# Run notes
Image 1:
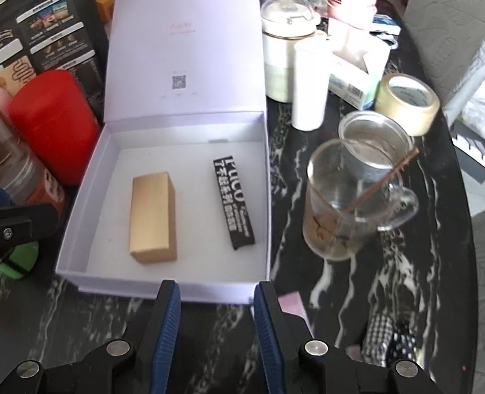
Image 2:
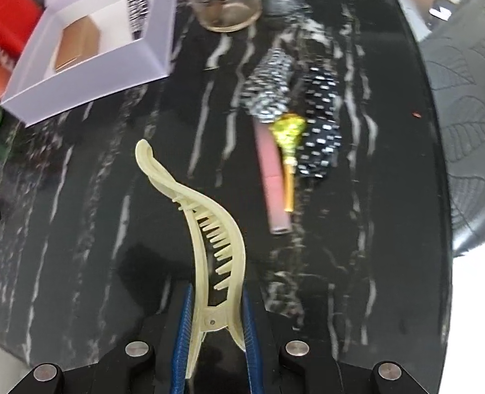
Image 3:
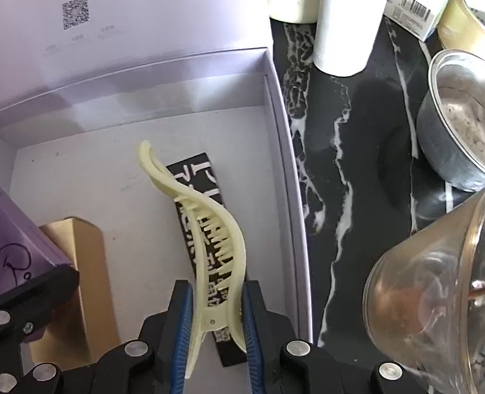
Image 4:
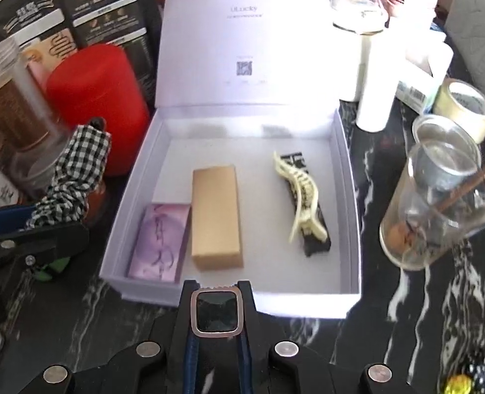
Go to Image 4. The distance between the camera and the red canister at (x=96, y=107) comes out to 0.286 m.
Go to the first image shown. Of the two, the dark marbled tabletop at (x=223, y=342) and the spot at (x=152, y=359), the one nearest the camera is the spot at (x=152, y=359).
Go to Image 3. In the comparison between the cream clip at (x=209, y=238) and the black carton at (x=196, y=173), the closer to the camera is the cream clip.
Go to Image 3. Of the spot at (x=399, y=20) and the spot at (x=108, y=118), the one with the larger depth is the spot at (x=399, y=20).
